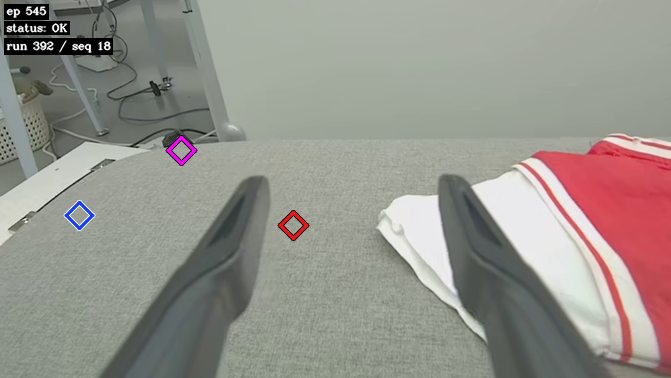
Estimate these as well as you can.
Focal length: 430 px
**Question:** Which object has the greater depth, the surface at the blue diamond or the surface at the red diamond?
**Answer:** The surface at the blue diamond.

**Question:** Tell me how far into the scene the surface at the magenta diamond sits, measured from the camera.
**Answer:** Around 0.413 m.

